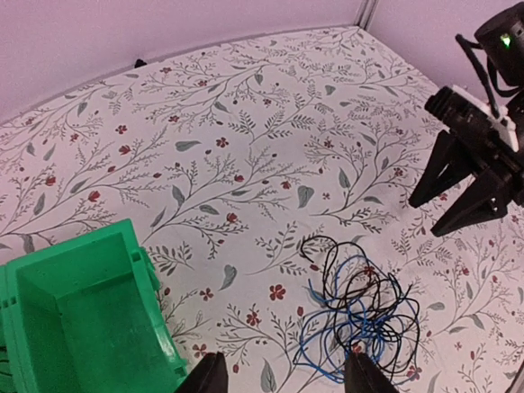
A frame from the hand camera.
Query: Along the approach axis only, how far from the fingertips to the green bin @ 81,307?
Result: Around 11.5 cm forward.
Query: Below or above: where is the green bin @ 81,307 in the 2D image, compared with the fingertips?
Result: In the 2D image, the green bin @ 81,307 is above the fingertips.
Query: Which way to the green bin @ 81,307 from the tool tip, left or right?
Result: Easy: left.
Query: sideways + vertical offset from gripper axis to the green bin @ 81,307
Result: Go 19.7 cm left and 10.0 cm down.
